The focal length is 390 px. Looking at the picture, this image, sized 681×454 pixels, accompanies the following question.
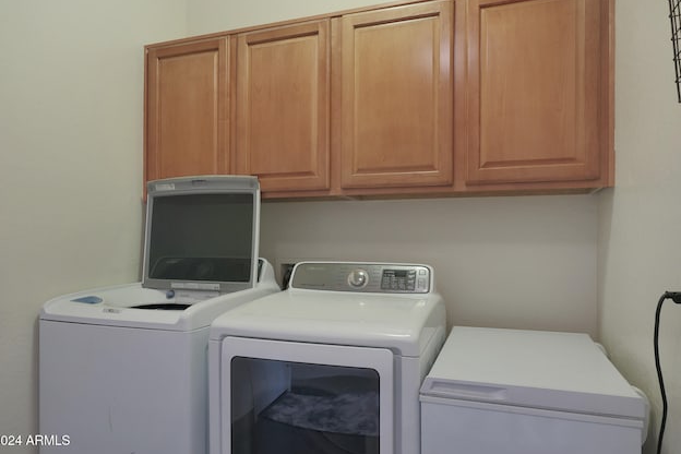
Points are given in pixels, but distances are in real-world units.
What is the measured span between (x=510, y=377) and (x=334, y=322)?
499 mm

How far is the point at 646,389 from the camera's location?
3.65ft

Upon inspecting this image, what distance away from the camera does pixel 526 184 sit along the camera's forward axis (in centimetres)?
146

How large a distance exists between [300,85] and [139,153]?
2.90ft

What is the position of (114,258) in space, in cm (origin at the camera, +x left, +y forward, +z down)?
(103, 180, 14)

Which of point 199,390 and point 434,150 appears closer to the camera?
point 199,390

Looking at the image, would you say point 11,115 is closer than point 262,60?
Yes

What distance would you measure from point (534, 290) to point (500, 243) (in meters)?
0.24

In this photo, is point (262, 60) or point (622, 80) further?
point (262, 60)

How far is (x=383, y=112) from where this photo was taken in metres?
1.60

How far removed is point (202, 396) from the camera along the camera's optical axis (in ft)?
4.26

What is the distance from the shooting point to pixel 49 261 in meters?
1.52

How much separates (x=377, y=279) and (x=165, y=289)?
37.8 inches

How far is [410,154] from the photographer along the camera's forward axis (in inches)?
61.9

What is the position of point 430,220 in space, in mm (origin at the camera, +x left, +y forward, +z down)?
(-427, 1871, -28)

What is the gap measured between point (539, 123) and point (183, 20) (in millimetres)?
2002

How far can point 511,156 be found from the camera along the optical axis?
4.79ft

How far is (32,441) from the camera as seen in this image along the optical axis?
1.48 metres

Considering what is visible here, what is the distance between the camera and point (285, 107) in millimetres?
1735

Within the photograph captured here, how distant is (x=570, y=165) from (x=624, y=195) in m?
0.20

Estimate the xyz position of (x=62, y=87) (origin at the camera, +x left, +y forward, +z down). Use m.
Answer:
(1.10, 1.57, -0.55)
